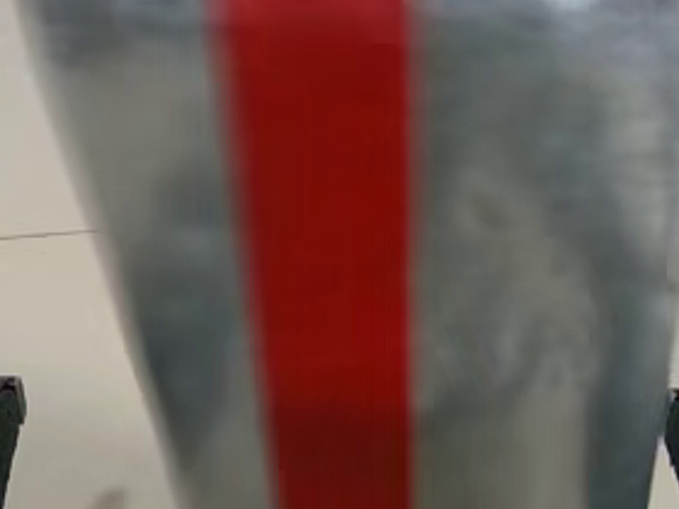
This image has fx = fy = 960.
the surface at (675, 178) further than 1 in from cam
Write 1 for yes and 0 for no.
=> 1
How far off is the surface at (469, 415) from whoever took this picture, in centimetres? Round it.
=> 7
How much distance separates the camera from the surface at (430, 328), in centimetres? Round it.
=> 7
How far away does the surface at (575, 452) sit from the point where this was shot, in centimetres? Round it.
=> 8
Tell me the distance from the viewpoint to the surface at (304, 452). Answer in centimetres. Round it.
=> 7
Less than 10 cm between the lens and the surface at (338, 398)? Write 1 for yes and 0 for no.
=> 1
